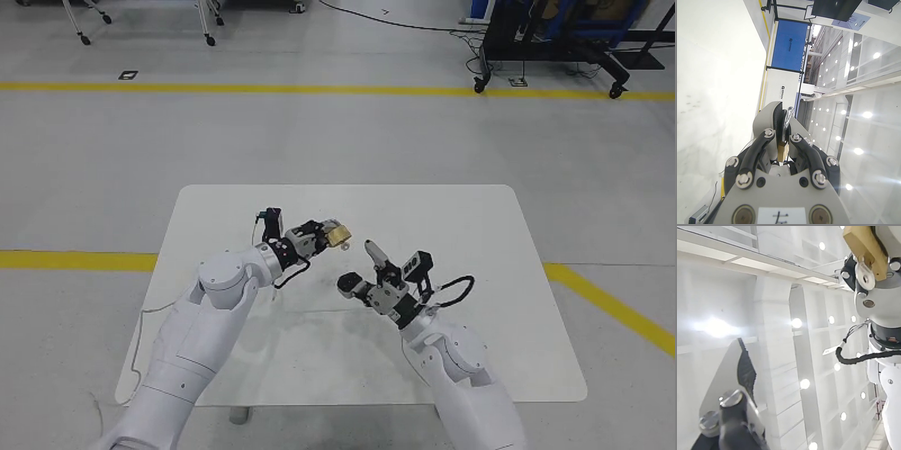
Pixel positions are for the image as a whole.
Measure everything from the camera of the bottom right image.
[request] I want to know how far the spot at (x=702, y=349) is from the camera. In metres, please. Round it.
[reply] 3.6 m
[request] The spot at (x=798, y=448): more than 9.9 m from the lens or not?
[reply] No
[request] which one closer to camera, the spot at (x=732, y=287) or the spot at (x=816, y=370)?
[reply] The spot at (x=732, y=287)
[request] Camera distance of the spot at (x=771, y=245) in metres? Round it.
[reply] 4.0 m
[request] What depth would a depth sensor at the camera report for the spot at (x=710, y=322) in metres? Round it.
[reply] 3.7 m
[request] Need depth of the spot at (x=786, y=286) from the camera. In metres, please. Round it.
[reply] 4.4 m
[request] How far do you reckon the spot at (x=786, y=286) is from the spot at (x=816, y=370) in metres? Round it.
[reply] 2.1 m
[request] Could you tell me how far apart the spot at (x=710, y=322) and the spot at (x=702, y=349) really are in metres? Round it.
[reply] 0.4 m
